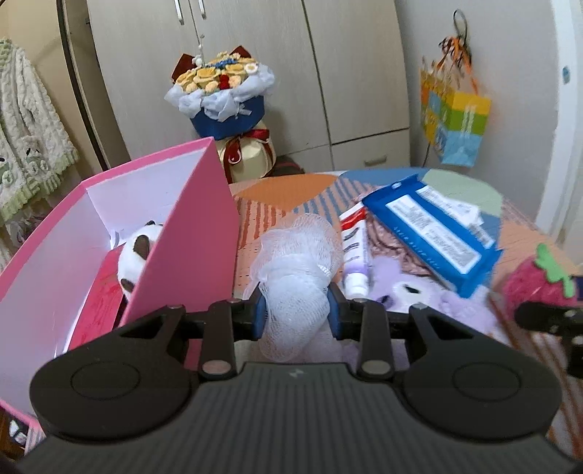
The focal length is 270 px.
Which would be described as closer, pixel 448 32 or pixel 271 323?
pixel 271 323

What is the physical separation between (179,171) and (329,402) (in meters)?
0.290

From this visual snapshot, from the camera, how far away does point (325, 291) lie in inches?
5.23

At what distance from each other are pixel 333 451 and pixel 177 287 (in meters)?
0.123

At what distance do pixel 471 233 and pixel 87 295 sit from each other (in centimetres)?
41.5

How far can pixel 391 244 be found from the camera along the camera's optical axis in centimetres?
22.3

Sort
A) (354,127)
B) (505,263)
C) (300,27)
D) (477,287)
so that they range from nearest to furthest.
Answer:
(477,287)
(505,263)
(300,27)
(354,127)

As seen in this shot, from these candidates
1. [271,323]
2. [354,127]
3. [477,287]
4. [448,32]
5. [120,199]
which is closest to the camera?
[271,323]

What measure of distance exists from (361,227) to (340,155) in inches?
30.90

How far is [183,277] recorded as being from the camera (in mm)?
146

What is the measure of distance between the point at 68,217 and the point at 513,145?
840mm

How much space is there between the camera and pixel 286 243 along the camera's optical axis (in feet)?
0.499

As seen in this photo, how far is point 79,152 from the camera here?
0.831m

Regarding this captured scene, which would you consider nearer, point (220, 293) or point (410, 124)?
point (220, 293)

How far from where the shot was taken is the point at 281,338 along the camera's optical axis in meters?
0.119

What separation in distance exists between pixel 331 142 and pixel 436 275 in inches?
32.39

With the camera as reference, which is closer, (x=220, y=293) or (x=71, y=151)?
(x=220, y=293)

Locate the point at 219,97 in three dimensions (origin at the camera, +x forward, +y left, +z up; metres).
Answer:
(0.538, 0.163, 0.280)

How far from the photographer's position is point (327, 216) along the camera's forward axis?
0.316m

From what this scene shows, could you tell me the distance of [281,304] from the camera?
12.3 centimetres

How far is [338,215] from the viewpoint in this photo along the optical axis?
314 mm

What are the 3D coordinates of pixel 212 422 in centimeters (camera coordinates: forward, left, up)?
(4.1, 1.6, -3.9)

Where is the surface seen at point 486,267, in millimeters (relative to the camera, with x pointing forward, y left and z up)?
(181, -159, -35)
